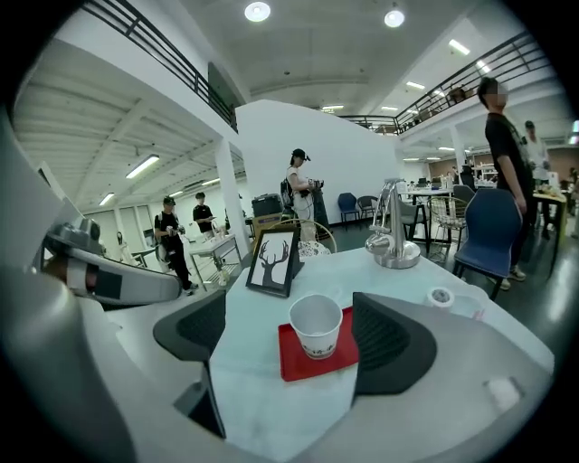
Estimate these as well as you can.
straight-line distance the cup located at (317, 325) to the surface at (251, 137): 3.68 metres
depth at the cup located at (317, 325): 0.20 metres
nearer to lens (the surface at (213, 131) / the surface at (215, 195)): the surface at (213, 131)
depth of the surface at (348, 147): 2.69 metres
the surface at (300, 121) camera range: 2.66 metres
